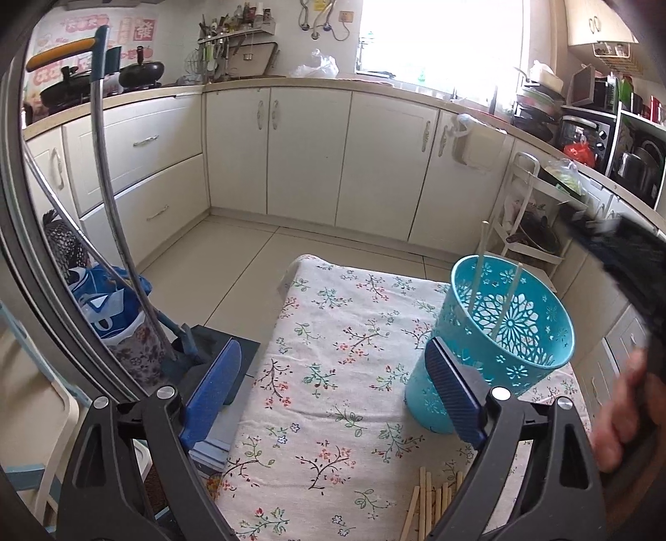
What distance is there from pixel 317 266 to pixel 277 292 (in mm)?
613

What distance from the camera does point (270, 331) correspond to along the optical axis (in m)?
0.849

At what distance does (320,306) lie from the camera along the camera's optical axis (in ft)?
1.172

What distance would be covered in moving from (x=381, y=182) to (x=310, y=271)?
2.749 ft

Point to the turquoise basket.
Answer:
(500, 345)

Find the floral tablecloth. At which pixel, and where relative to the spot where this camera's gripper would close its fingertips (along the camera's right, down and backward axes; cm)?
[333, 333], offset (0.3, 4.6, -19.3)

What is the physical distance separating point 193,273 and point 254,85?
2.984 ft

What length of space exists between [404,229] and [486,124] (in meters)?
0.650

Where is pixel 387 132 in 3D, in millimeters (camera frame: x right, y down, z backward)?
(237, -584, -958)

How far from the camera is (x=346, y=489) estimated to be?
171 millimetres

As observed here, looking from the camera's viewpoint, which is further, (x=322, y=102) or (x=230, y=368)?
(x=322, y=102)

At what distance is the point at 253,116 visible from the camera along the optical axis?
3.321ft

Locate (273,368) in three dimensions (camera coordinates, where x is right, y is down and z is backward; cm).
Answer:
(-6.6, 11.0, -27.0)

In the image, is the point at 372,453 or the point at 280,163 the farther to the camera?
the point at 280,163

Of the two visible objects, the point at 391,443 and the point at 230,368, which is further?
the point at 391,443

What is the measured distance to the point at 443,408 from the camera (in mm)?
195

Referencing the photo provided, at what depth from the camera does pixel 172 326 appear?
0.576 m

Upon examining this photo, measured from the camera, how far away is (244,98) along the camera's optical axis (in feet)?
3.149

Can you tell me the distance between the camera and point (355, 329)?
0.333 meters
